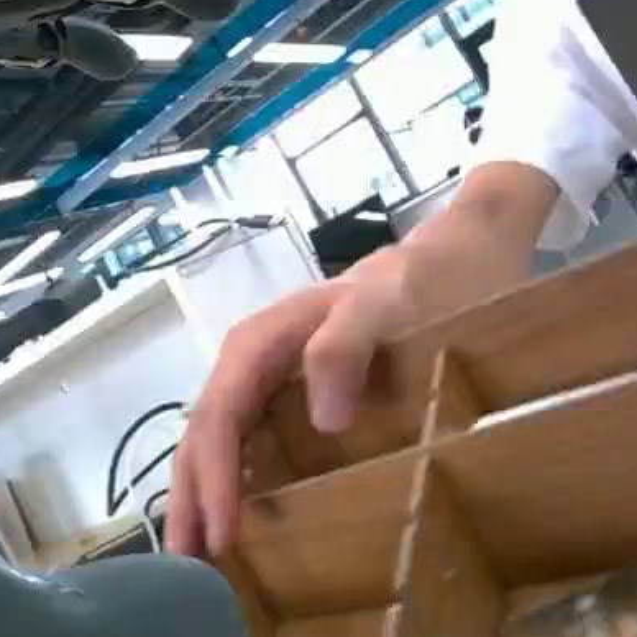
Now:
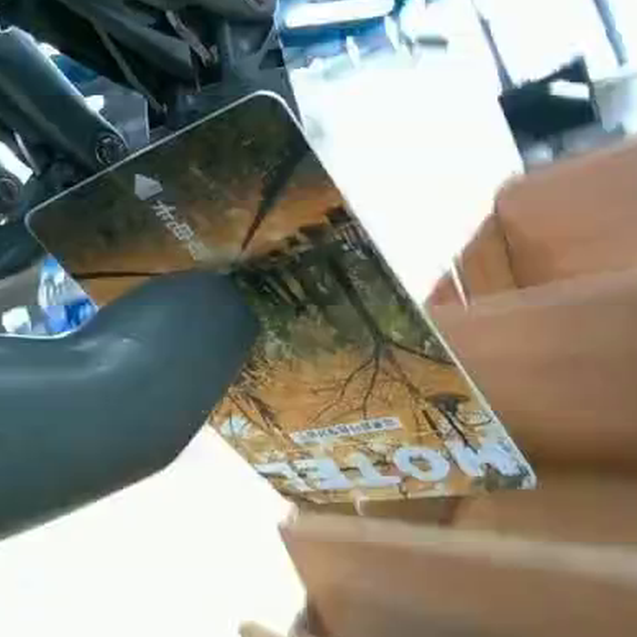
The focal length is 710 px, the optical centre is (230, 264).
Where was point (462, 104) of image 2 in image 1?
[288, 267]
